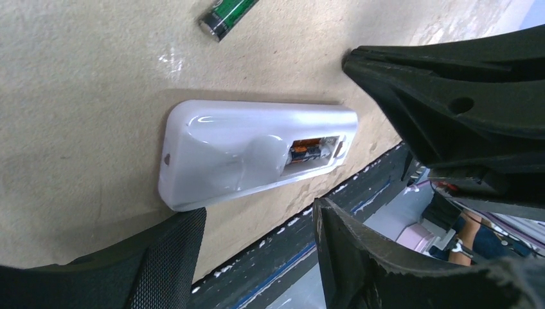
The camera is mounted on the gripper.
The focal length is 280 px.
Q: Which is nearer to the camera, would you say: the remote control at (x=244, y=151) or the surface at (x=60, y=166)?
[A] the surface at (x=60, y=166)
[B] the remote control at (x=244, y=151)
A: A
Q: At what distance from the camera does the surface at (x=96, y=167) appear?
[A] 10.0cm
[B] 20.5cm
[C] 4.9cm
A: A
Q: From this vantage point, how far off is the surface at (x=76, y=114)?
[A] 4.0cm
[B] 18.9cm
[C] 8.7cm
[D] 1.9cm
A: C
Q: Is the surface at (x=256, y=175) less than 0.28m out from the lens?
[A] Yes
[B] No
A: A
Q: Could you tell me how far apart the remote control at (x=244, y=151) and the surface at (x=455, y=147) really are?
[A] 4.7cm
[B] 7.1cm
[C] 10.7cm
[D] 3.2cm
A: C
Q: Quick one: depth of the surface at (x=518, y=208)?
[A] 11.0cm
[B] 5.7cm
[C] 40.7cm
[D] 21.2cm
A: A
